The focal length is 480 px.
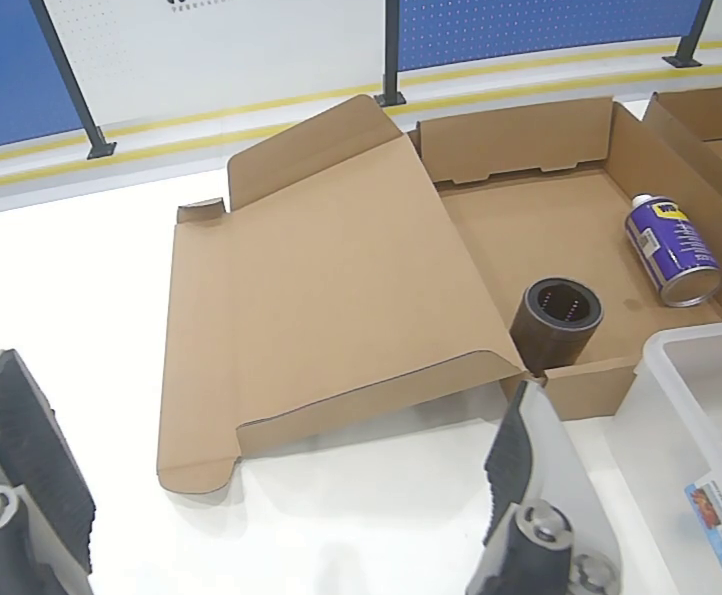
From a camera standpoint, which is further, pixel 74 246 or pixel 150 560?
pixel 74 246

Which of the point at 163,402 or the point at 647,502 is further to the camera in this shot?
the point at 163,402

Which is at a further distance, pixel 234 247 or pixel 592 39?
pixel 592 39

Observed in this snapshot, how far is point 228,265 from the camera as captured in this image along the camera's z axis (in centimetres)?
47.7

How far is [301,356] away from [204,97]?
233.4cm

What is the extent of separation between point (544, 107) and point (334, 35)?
2023mm

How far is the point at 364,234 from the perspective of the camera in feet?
1.464

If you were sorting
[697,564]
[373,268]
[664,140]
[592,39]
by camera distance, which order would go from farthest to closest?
1. [592,39]
2. [664,140]
3. [373,268]
4. [697,564]

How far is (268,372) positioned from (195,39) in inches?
89.10

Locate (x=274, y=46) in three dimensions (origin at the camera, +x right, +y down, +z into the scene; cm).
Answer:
(-39.2, -114.0, 225.6)

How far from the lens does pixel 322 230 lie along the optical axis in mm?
468

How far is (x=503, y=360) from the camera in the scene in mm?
312

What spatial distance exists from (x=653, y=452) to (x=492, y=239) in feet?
0.839

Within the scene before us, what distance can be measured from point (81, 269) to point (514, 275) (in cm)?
44.7

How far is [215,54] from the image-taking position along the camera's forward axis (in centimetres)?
222.4

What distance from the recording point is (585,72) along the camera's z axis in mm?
2555

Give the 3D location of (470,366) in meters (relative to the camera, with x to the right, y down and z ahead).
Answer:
(0.067, 0.043, 0.310)

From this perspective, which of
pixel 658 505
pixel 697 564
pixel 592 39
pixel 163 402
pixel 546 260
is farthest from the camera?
pixel 592 39

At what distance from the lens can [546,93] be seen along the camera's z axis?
2.430m

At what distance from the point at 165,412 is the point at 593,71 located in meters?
2.774

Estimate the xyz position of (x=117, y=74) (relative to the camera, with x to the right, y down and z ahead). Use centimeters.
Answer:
(-112.5, -105.6, 216.6)

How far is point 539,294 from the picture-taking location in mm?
363

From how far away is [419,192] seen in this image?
463 mm
